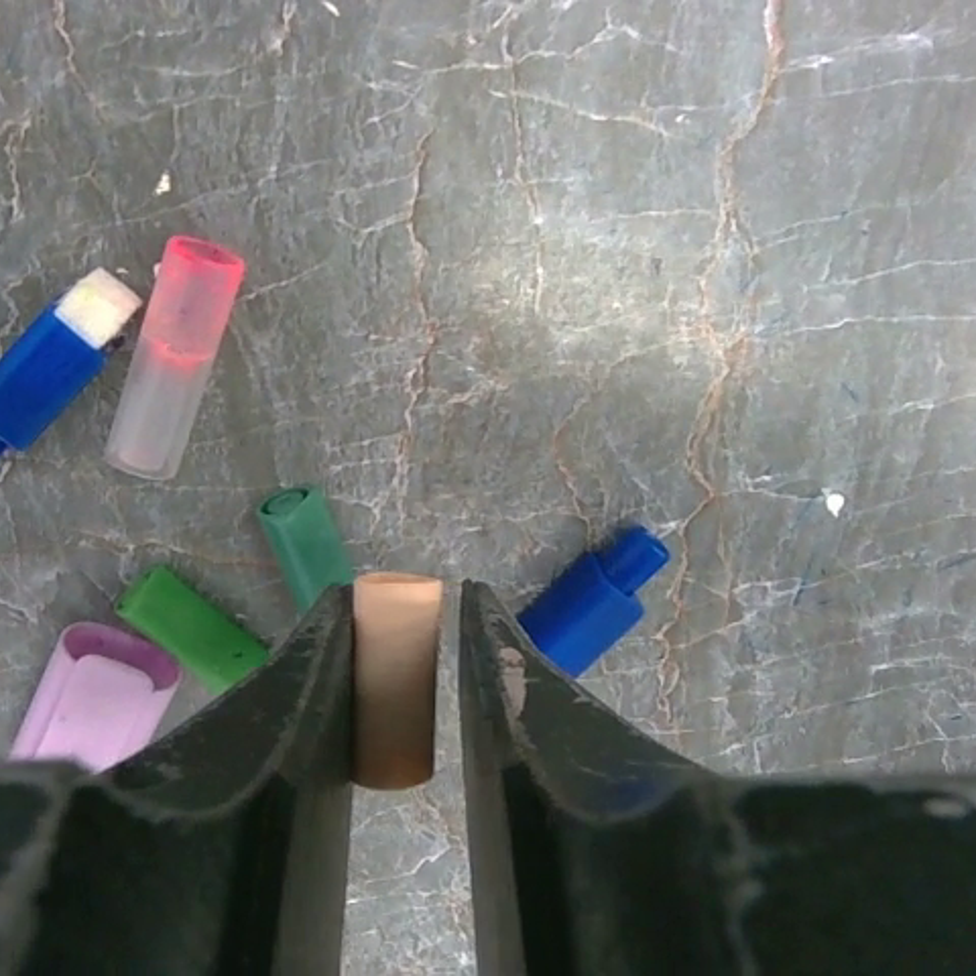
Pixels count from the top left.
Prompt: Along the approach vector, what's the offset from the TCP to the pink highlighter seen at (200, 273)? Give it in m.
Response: Something like 0.031 meters.

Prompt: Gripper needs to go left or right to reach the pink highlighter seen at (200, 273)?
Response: Left, judging by the image.

